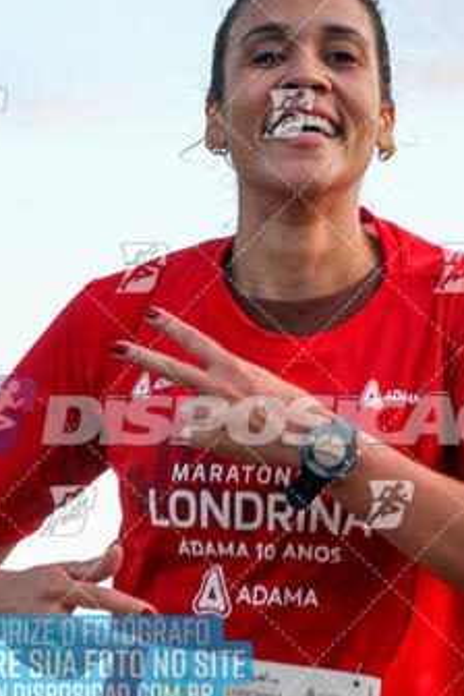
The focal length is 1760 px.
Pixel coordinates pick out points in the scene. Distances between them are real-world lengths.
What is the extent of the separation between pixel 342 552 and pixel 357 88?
3.31 ft

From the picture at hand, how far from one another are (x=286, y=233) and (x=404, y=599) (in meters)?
0.84

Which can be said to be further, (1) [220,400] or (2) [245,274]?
(2) [245,274]

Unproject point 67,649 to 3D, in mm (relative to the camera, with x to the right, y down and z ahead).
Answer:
(-322, 590, 3469)

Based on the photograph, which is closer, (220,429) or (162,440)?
(220,429)

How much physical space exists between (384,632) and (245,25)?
1387 mm

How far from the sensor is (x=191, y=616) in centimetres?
349

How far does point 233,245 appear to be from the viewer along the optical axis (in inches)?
155

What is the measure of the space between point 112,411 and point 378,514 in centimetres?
80

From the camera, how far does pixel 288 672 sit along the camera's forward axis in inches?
137

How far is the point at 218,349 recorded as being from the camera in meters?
3.20

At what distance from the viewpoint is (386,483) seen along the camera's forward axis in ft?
10.5

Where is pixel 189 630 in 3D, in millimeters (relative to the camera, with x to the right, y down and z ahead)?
(-83, 557, 3481)

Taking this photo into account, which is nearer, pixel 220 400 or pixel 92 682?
pixel 220 400

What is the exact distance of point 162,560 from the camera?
360 centimetres

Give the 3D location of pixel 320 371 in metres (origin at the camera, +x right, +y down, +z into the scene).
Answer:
(0.18, 0.05, 3.57)

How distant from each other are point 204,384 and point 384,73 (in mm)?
1164

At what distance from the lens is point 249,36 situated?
3.87 metres

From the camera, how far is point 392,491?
126 inches

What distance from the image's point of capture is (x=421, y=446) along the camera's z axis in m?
3.50

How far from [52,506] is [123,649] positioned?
59 cm
